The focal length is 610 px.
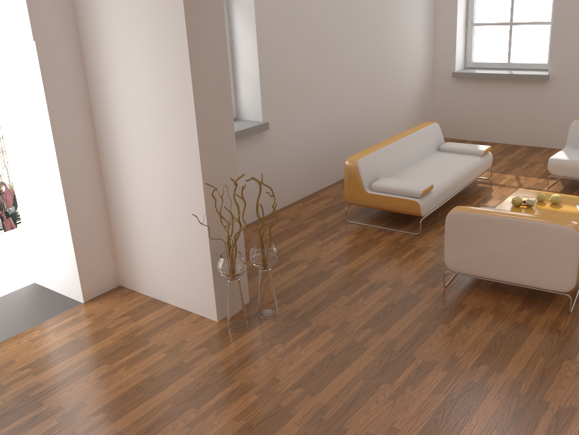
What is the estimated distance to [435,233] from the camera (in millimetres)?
5701

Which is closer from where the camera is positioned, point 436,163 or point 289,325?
point 289,325

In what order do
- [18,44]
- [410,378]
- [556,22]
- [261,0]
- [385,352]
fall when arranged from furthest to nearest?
[556,22] > [261,0] > [18,44] > [385,352] > [410,378]

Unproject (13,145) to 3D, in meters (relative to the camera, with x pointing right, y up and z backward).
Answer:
(-2.14, 0.56, -4.70)

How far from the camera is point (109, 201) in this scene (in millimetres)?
4750

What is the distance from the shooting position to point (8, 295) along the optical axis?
5.03 m

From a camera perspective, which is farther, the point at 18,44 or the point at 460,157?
the point at 460,157

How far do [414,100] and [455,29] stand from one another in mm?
1150

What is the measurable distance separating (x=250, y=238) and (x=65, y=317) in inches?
75.4

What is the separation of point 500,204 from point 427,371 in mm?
2759

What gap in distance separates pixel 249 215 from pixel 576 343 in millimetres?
3338

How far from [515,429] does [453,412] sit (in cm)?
32

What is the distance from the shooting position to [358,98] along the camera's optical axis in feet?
24.6

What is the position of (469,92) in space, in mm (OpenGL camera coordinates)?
(2626, 1819, -8814)

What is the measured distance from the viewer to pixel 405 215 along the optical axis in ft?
20.3

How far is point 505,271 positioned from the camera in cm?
431

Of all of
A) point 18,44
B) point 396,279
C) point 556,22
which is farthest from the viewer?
point 556,22

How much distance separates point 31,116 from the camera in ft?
14.5

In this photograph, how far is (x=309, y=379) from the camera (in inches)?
144

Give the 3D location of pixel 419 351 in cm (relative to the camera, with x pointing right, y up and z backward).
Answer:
(83, -85, -387)

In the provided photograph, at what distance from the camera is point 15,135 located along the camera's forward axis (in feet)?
15.2

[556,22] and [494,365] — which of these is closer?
[494,365]

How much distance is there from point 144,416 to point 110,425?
183 millimetres
